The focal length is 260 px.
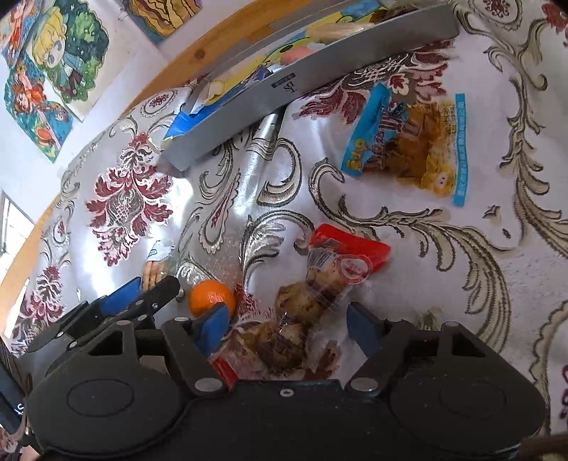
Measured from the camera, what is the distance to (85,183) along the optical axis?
0.335 metres

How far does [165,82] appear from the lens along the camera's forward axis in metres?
0.411

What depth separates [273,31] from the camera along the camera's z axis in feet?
1.153

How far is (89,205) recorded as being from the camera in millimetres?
314

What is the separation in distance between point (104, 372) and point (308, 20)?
0.503 m

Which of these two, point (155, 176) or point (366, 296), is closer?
point (366, 296)

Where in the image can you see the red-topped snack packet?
[312, 301]

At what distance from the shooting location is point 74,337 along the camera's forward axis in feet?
0.512

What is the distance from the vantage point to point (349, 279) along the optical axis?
15.3 cm

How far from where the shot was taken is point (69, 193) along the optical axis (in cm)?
32.9

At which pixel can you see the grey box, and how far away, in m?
(284, 96), 0.226 m

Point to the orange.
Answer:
(211,298)

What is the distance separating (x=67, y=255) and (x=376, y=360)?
0.458 metres

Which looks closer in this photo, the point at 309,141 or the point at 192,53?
the point at 309,141

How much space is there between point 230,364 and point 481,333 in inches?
6.16

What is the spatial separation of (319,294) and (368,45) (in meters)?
0.212

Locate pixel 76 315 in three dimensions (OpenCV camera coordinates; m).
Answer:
(-0.191, 0.064, 0.177)

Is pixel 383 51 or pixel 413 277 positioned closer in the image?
pixel 413 277

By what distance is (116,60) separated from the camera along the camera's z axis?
1.324ft

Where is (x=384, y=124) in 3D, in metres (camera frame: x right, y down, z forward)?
(0.066, -0.081, 0.159)

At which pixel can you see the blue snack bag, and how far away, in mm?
[408,142], 155 mm
